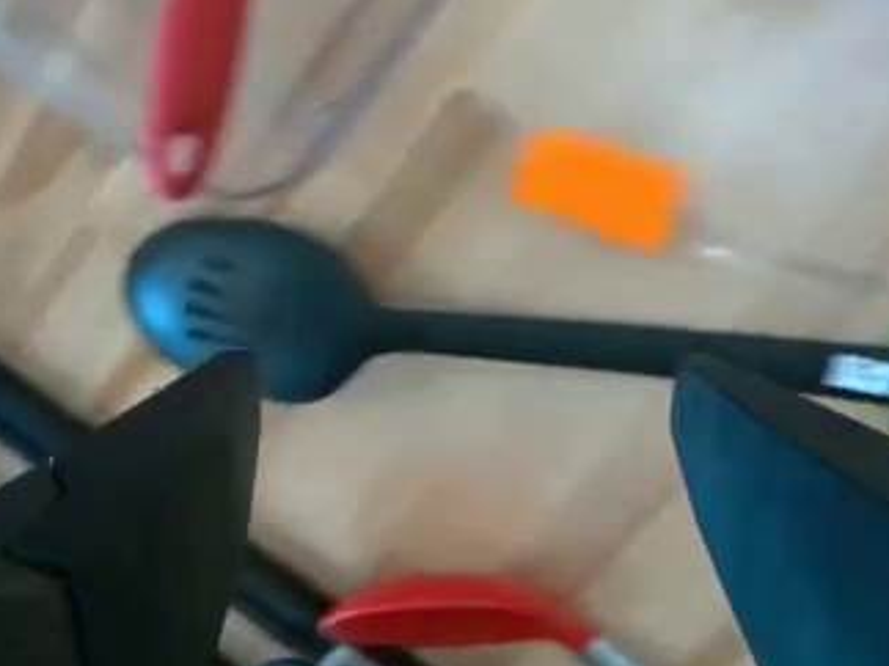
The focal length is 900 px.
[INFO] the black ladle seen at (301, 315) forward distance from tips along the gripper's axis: 0.198 m.
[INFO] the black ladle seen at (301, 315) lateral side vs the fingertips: Left.
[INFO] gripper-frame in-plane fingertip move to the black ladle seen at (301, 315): Left: 0.042 m and down: 0.083 m.
